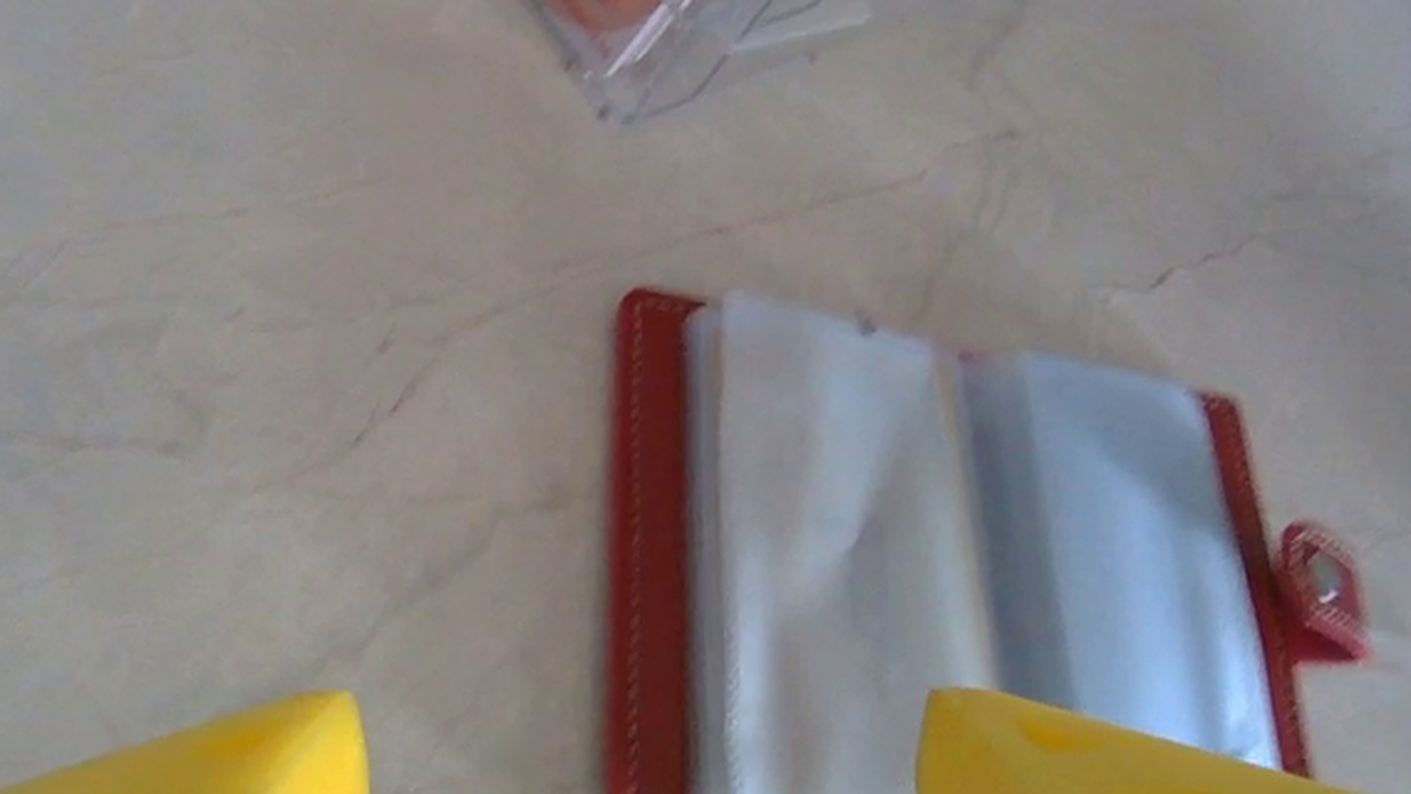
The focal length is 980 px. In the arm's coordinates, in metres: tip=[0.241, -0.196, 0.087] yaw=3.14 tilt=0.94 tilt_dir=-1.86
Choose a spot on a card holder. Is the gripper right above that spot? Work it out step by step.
Card holder: pixel (650, 755)
Spot straight below the gripper: (474, 777)
Gap right in the picture ≈ 0.028 m
Gap up in the picture ≈ 0.004 m
Picture right, in the arm's axes = (cos(yaw), sin(yaw)) = (cos(3.14), sin(3.14)) = (-1.000, 0.002)
Picture up, in the arm's axes = (-sin(yaw), cos(yaw)) = (-0.002, -1.000)
Move = gap right × picture right + gap up × picture up = 0.028 × (-1.000, 0.002) + 0.004 × (-0.002, -1.000) = (-0.028, -0.004) m
Goal = tip + move = (0.241, -0.196) + (-0.028, -0.004) = (0.213, -0.200) m
Distance to move = √((-0.028)² + (-0.004)²) = 0.028 m
Lined up (within 0.02 m)? 0.028 ≥ 0.02, so no
